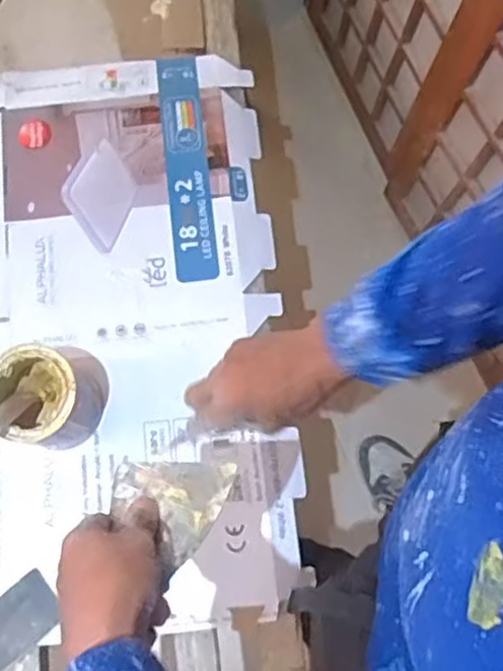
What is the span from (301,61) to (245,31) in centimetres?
15.5

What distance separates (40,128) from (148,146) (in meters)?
0.169

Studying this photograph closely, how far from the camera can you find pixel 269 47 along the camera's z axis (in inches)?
65.07

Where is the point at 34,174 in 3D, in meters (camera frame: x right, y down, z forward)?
(-0.317, -0.236, 0.972)

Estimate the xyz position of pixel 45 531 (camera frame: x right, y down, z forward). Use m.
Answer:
(-0.260, 0.245, 0.864)

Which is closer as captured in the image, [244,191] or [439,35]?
[244,191]

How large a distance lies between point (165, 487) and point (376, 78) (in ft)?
3.832

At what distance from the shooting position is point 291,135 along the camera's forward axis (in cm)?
163.8

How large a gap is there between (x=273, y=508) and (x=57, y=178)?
1.809ft

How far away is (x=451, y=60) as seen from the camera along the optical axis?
1112 millimetres

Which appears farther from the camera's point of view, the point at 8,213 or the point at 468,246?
the point at 8,213

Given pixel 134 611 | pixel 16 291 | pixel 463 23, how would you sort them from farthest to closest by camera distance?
pixel 463 23
pixel 16 291
pixel 134 611

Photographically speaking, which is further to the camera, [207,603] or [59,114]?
[59,114]

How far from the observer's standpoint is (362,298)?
19.59 inches

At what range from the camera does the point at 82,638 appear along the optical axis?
1.274ft

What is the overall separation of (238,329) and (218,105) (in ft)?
1.119

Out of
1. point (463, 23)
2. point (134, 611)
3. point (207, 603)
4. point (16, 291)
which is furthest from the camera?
point (463, 23)

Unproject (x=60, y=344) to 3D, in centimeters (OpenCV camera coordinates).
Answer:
(-26.0, 1.2, 91.8)

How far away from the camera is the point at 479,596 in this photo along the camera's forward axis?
0.936ft

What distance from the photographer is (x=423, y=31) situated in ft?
3.924

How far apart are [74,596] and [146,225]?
2.067 ft

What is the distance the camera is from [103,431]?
0.889 meters

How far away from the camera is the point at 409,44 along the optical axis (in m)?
1.259
